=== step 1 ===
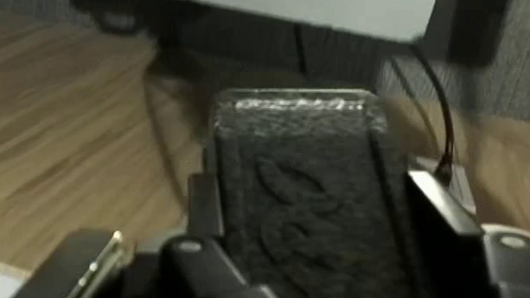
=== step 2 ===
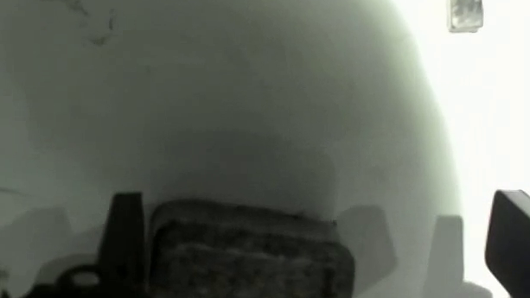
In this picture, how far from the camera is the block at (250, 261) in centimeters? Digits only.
16.1
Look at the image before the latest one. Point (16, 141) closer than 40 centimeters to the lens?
no
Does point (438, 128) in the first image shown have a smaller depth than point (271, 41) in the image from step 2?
no
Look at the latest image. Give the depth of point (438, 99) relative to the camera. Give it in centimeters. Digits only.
18.6
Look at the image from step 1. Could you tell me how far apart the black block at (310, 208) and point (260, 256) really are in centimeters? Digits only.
1.8
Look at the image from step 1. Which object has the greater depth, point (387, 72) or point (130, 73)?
point (387, 72)
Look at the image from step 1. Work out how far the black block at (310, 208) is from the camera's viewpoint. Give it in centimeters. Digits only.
15.6
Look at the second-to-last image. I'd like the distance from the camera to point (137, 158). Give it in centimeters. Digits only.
78.5
